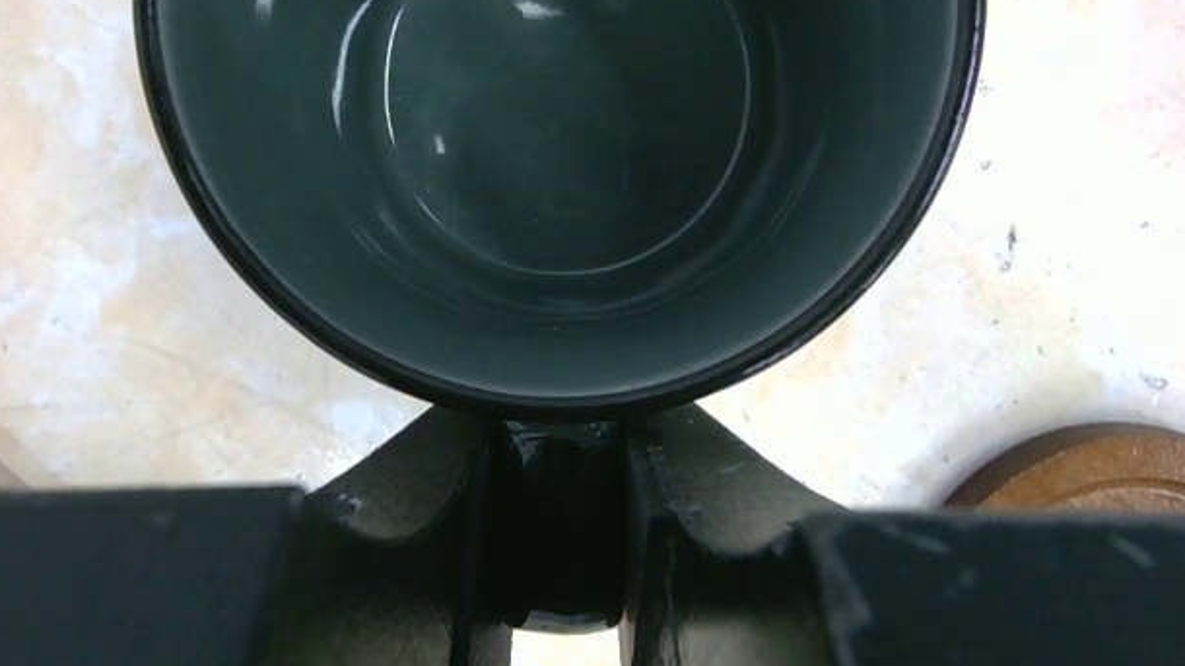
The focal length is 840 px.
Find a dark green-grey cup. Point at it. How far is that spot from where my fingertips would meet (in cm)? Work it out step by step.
Where the fingertips would meet: at (567, 346), depth ≈ 14.9 cm
Dark green-grey cup: at (556, 82), depth ≈ 13.5 cm
Forward = object depth - fingertip depth = 13.5 - 14.9 = -1.4 cm
Right of the fingertips ≈ -0.2 cm
Down from the fingertips ≈ -4.4 cm
Distance = √(forward² + right² + down²) = √((-1.4)² + (-0.2)² + (-4.4)²) = 4.6 cm
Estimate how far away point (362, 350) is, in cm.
9.0
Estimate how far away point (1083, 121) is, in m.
0.207
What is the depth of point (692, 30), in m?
0.133
